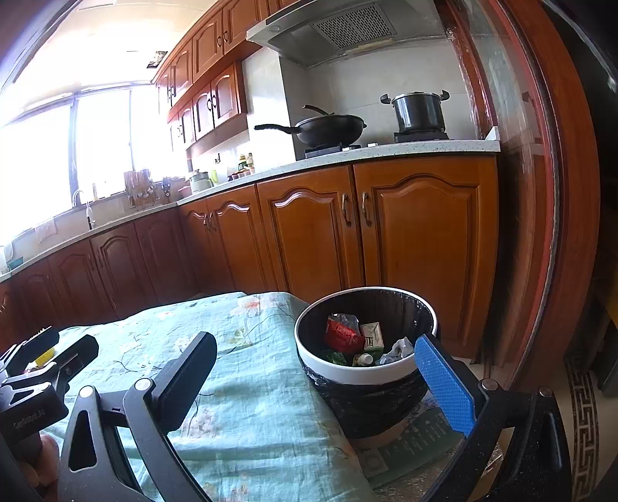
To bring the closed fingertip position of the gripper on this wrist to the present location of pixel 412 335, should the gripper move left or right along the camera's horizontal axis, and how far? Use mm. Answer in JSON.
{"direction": "right", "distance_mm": 159}

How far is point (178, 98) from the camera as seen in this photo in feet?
4.397

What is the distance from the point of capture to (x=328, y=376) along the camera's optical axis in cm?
25.1

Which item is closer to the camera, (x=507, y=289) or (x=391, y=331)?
(x=391, y=331)

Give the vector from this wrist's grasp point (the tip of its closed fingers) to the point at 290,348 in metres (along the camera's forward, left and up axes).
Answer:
(0.188, 0.035, -0.080)

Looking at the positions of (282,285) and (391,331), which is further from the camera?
(282,285)

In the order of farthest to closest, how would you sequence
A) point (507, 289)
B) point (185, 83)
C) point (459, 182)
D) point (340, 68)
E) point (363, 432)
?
1. point (185, 83)
2. point (340, 68)
3. point (507, 289)
4. point (459, 182)
5. point (363, 432)

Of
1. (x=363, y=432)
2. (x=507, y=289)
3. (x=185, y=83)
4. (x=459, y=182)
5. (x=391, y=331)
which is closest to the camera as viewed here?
(x=363, y=432)

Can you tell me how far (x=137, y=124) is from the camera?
1537 mm

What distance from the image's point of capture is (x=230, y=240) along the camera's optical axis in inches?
48.05

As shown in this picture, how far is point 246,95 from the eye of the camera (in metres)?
1.175

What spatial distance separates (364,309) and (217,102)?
1665mm

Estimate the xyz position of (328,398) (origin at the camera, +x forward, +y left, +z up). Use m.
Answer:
(0.246, -0.016, -0.155)

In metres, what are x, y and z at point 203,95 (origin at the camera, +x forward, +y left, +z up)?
(1.319, 0.838, 1.278)

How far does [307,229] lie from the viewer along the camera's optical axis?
0.907 metres

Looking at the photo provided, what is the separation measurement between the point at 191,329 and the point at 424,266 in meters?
0.673

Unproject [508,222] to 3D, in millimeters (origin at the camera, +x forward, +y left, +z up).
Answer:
(560, -614, 133)

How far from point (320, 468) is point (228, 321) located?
12.98 inches

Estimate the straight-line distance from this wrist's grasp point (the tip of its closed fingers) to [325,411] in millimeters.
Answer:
152

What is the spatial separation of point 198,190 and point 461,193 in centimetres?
172.1

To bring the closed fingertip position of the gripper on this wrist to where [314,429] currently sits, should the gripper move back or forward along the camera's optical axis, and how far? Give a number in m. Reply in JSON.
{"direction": "forward", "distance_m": 0.060}

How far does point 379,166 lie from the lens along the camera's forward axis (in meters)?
0.665

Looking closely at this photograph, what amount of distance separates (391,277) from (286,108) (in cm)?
101.6

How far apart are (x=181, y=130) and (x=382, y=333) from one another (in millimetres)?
2190

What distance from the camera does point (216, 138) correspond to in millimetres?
1616

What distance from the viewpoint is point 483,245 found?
1.878 ft
